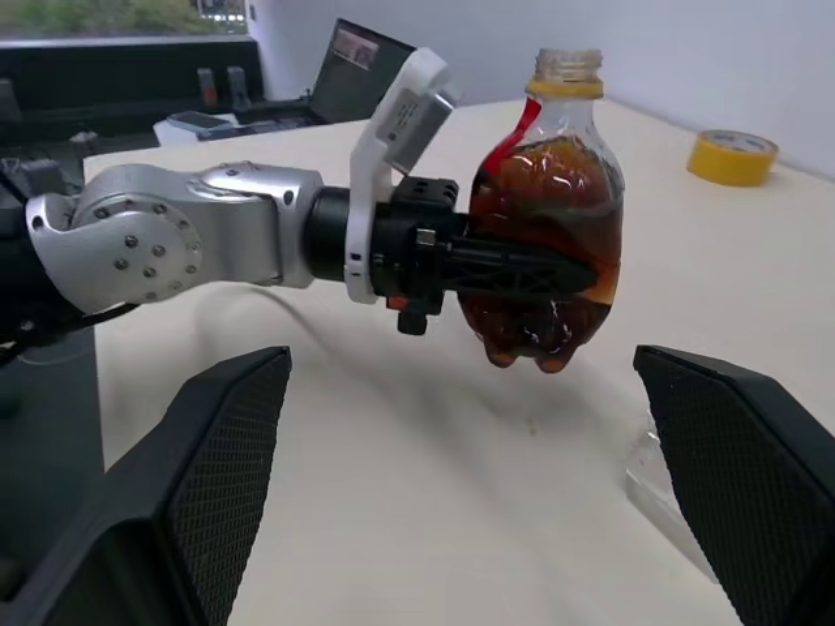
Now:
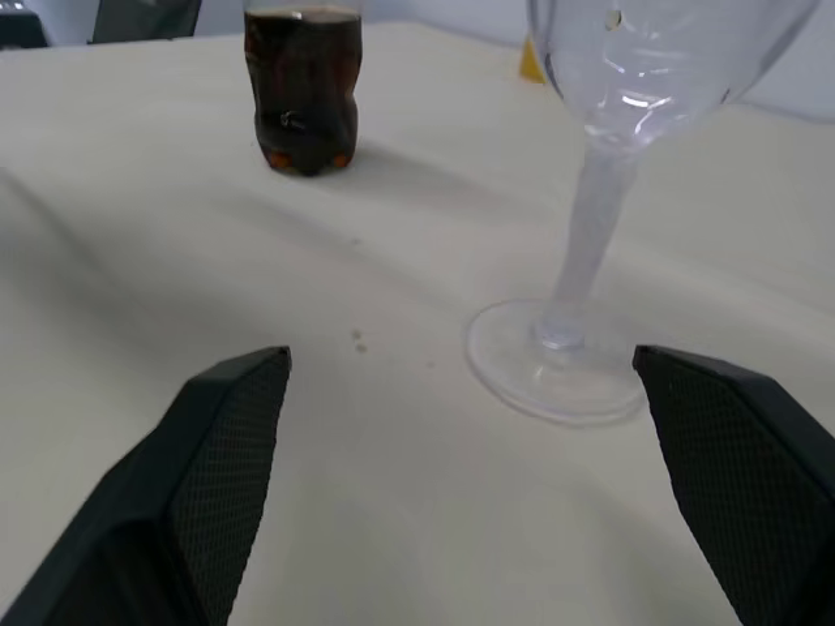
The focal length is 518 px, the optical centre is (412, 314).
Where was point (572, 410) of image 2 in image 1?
[669, 505]
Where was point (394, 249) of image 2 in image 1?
hidden
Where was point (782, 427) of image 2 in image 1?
on the gripper
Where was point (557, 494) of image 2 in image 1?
[646, 563]
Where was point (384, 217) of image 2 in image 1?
hidden
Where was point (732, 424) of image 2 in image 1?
on the gripper
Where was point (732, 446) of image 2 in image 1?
on the gripper
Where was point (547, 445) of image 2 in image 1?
[645, 527]
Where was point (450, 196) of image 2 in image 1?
hidden
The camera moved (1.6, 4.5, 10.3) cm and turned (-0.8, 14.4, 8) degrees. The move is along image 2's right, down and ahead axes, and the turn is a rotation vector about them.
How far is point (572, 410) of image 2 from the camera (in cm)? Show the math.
In image 1: (669, 505)
Lens distortion: small
Without the rotation = (669, 505) rotated by (0.8, -14.4, -8) degrees = (542, 455)
Shift in y = 455 - 410 = 45 px
Pixels from centre = 455 - 314 = 141 px
Depth = (focal length × move down - pixels from centre × move ahead) / shift = (518 × 4.5 - 141 × 10.3) / 45 = (2331 - 1452.3) / 45 = 878.7 / 45 = 19.5 cm
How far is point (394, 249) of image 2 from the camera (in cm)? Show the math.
In image 1: hidden, so can't triangulate
Estimated depth ≈ 26.7 cm
